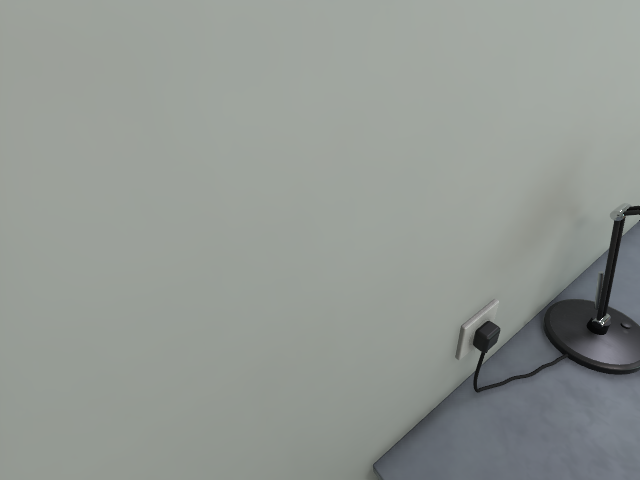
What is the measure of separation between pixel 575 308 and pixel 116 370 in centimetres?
82.4

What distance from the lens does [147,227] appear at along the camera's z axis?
0.17 m

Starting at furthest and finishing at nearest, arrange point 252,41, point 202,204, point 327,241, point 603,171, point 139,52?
point 603,171 → point 327,241 → point 202,204 → point 252,41 → point 139,52

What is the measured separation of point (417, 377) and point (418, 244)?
258 mm

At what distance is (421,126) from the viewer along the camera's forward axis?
0.25 m

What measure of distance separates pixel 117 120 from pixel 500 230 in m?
0.42

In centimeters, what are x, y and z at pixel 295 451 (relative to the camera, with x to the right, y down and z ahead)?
(-2.8, 23.9, 37.1)

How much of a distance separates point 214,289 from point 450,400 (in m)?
0.56

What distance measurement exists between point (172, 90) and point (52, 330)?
13.4cm

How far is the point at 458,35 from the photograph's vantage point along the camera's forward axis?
233mm

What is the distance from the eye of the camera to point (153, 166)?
0.522 feet

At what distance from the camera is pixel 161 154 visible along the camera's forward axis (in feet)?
0.52

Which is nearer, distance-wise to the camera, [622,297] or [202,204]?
[202,204]

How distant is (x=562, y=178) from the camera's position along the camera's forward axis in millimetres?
460

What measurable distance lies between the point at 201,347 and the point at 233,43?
18.6 centimetres

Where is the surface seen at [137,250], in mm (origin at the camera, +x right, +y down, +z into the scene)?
(-96, 6, 172)

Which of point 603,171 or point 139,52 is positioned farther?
point 603,171

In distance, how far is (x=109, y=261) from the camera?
0.17m

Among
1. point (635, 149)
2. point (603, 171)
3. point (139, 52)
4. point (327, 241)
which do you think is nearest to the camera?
point (139, 52)

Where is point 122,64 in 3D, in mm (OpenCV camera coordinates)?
(-82, -73, 136)

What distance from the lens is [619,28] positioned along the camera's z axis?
361mm

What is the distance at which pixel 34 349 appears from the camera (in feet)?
0.54
